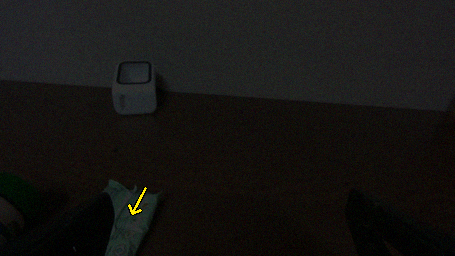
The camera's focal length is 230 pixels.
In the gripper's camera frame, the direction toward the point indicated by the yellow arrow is down.
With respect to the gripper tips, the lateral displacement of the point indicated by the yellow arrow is 11 cm to the left.
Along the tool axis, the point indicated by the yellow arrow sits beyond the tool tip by 12 cm.
